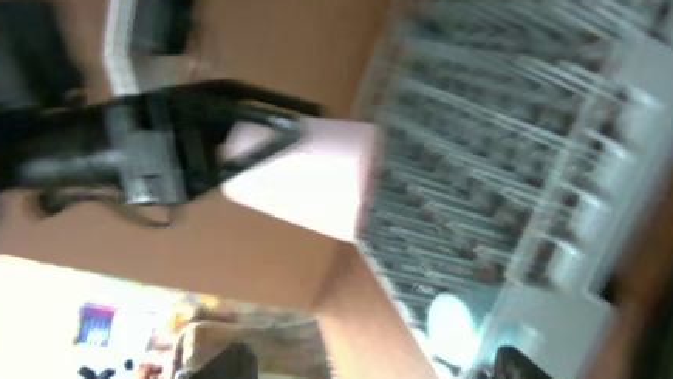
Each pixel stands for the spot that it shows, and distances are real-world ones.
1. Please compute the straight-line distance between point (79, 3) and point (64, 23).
~50.7 cm
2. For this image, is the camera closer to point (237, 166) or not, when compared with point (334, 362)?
yes
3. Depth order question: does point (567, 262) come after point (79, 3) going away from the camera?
no
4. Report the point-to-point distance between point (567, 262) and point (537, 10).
~30.4 cm
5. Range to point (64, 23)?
~33.4 cm
